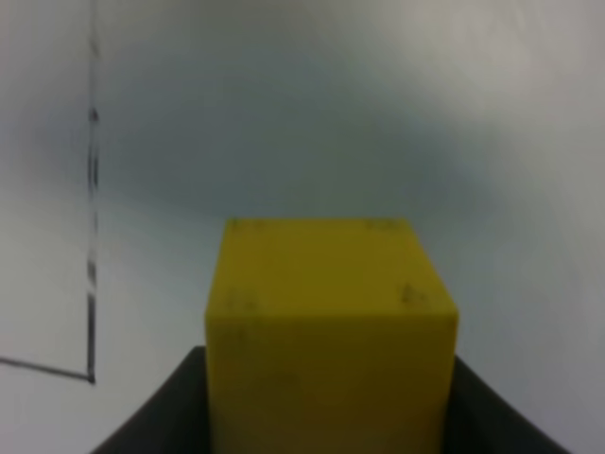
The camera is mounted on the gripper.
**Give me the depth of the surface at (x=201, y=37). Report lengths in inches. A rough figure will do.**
7 in

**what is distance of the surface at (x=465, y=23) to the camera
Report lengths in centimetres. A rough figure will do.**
17 cm

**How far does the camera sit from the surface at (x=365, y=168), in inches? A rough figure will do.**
7 in

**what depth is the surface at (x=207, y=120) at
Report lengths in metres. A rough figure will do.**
0.18 m

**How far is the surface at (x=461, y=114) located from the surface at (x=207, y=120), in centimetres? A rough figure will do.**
8 cm

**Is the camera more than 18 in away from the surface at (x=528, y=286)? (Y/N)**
N

